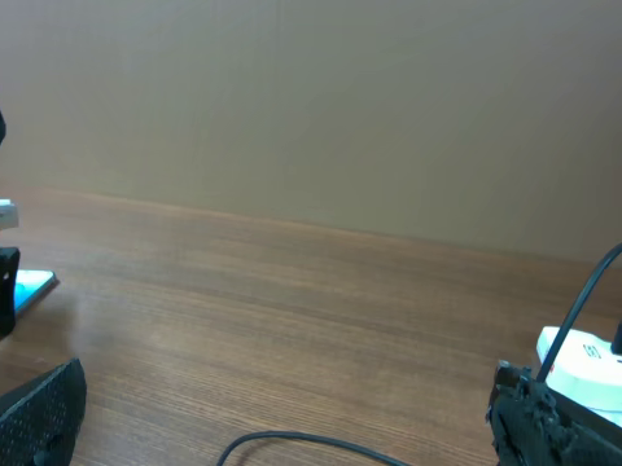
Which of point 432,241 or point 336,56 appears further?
point 432,241

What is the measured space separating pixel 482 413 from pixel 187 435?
226 millimetres

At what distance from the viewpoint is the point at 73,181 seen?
726 mm

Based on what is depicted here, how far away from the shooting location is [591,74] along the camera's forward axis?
0.49 meters

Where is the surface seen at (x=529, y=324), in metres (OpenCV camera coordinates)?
(0.226, 0.095, 0.446)

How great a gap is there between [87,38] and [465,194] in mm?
597

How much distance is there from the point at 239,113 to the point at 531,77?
37.8 centimetres

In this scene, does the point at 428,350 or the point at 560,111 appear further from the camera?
the point at 560,111

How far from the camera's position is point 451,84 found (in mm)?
528

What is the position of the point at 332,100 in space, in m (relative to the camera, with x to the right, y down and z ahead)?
(0.028, -0.179, 0.568)

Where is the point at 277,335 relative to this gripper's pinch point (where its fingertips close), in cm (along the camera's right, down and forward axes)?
(-2.7, 6.4, 30.7)

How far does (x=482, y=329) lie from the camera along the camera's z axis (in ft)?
1.42

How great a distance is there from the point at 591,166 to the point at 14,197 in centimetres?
86.5

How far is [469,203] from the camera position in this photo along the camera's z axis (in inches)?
22.99

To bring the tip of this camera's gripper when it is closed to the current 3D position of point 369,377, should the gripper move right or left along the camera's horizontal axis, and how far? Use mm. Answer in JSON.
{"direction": "right", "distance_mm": 55}

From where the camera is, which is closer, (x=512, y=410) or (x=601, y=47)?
(x=512, y=410)

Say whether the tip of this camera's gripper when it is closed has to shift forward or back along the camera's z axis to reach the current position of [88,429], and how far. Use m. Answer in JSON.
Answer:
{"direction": "forward", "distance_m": 0.198}

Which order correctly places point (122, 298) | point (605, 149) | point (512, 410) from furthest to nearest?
1. point (605, 149)
2. point (122, 298)
3. point (512, 410)

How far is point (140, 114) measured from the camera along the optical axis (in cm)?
64.1

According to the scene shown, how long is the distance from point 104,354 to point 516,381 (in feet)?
1.20

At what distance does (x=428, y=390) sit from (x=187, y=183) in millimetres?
485

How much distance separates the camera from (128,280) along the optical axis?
1.555 feet

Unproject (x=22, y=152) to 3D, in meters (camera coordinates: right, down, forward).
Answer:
(-0.520, -0.146, 0.726)

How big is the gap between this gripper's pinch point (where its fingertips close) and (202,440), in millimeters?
239

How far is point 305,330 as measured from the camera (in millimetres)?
413

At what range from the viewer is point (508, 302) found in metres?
0.48

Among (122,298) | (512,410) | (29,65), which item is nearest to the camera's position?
(512,410)
